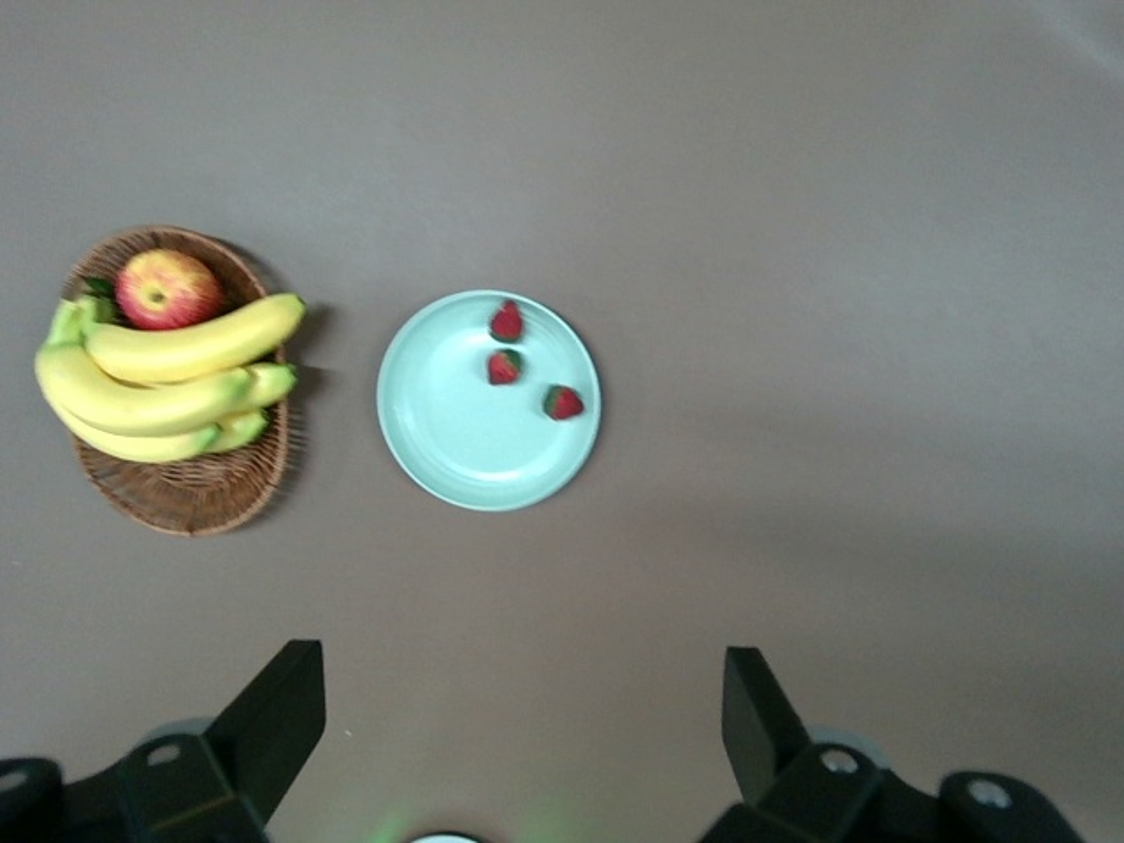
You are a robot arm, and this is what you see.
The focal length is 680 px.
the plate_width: 0.205 m
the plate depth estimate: 0.639 m
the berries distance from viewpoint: 0.594 m
